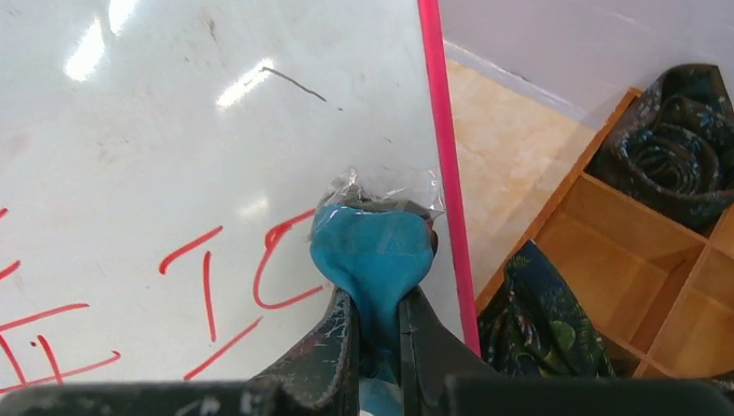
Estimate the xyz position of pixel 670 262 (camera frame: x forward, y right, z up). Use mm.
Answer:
(277, 191, -34)

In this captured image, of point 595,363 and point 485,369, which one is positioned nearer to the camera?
point 485,369

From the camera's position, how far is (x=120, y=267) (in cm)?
15.2

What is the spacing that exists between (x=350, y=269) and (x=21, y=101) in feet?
0.325

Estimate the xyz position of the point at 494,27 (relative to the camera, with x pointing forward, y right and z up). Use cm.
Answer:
(36.7, 10.1, 14.2)

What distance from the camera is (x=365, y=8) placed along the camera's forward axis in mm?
126

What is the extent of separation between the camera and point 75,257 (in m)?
0.150

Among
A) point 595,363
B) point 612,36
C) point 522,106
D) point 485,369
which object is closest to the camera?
point 485,369

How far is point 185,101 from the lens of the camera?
0.133 meters

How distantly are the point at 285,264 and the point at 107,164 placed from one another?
5.9cm

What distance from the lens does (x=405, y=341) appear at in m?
0.096

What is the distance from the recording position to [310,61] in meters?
0.130

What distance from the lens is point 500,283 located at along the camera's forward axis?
24.7cm

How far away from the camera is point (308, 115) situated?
0.136 meters

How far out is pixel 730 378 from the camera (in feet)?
0.668

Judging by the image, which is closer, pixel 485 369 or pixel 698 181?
pixel 485 369

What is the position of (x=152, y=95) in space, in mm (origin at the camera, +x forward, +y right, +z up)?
(132, -58, 30)

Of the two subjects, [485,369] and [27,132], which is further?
[27,132]

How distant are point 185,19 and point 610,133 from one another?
0.868 feet

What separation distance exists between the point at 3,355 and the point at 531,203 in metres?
0.295

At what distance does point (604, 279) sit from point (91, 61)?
29.1cm

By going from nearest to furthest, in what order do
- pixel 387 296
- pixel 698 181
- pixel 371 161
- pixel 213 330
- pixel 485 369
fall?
pixel 485 369 → pixel 387 296 → pixel 371 161 → pixel 213 330 → pixel 698 181

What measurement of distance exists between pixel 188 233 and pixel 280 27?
68 millimetres
